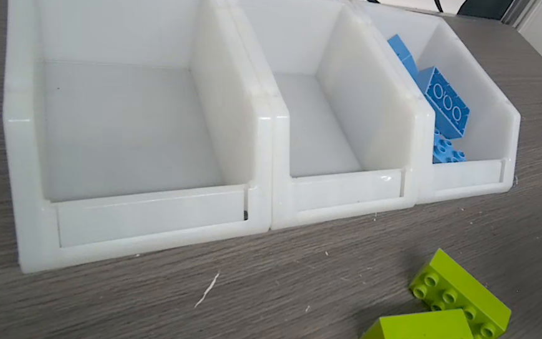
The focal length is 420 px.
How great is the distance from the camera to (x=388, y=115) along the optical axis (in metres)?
0.317

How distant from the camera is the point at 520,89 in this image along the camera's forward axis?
1.838 feet

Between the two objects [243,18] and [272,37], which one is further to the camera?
[272,37]

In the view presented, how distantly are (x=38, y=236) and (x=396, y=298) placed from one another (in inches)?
8.34

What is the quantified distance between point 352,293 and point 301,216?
0.063 metres

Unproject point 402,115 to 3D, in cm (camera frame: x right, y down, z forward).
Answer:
(10.1, -3.8, 30.1)

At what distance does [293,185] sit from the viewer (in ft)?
0.865

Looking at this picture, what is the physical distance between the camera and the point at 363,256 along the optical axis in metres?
0.301

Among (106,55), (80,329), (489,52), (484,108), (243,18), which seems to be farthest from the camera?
(489,52)

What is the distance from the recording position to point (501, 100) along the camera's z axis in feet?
1.153

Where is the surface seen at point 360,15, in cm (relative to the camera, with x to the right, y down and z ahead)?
(8.2, -12.7, 36.0)

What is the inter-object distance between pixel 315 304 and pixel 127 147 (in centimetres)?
16.1

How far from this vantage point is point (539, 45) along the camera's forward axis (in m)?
0.727

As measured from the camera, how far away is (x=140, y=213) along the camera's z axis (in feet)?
0.764

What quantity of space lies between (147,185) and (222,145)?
5.3 cm

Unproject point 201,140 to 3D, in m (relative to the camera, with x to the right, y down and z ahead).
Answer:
(-0.047, -0.021, 0.328)

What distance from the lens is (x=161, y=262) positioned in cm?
26.5

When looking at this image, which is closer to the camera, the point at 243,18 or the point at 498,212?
the point at 243,18

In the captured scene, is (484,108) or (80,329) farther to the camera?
(484,108)

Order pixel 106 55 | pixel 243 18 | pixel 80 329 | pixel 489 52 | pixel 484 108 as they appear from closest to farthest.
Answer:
pixel 80 329
pixel 243 18
pixel 106 55
pixel 484 108
pixel 489 52

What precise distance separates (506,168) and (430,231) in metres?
0.095

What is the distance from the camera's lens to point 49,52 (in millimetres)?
333

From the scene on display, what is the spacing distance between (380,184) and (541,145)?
0.327 metres
